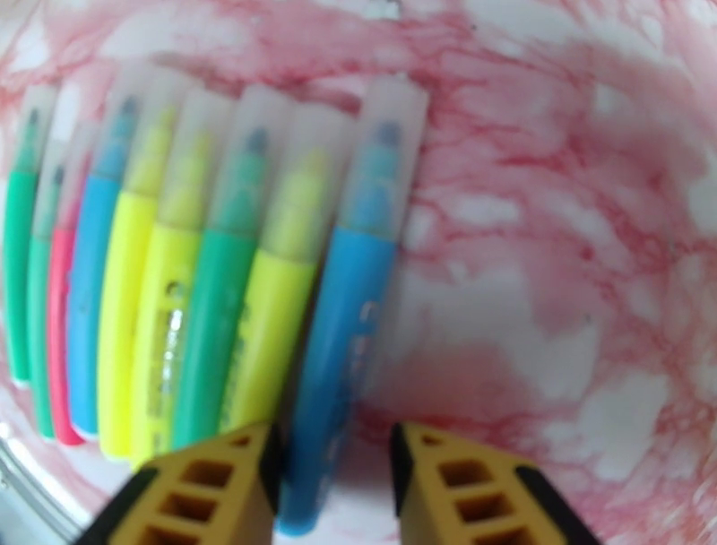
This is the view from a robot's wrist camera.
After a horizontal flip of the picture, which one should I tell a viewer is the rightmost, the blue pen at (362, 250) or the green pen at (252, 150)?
The green pen.
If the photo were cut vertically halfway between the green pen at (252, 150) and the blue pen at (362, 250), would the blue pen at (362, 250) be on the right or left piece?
Right.
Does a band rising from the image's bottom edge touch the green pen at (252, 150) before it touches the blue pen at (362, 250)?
No.
